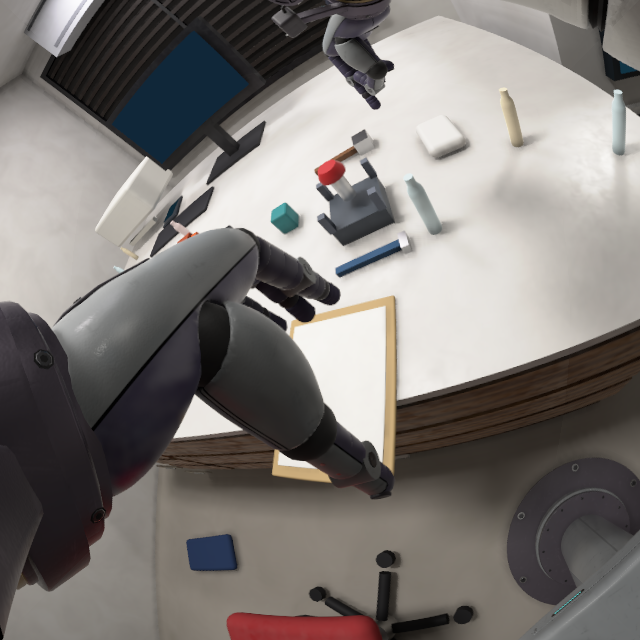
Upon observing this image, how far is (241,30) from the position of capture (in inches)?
68.07

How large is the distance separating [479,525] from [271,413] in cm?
122.2

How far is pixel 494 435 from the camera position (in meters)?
0.973

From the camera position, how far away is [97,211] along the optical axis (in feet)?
7.427

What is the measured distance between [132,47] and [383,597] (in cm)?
393.9

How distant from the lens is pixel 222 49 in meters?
0.946

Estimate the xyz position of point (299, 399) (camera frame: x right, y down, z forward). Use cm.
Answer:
(-0.6, 2.4, 9.3)

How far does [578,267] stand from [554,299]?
6.7 cm

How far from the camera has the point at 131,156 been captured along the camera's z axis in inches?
107.14

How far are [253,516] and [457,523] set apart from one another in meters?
1.045

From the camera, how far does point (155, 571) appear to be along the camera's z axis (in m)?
1.650

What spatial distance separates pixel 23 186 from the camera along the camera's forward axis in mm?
1620

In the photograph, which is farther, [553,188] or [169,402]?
[553,188]

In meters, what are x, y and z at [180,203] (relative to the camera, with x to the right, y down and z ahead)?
(-0.790, -0.660, 1.602)

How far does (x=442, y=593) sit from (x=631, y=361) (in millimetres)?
1026

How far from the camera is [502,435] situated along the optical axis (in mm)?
990

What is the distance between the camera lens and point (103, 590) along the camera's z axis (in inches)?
49.21

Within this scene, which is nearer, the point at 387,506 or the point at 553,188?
the point at 553,188

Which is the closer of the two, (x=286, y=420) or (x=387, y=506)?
(x=286, y=420)

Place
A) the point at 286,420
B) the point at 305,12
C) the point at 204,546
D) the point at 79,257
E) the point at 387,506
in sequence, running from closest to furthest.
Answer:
the point at 286,420, the point at 305,12, the point at 387,506, the point at 204,546, the point at 79,257

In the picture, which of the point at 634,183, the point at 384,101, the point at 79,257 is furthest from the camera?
the point at 79,257

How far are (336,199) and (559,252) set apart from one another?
459 millimetres

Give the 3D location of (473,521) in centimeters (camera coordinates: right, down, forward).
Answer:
(55.9, 73.3, 90.3)
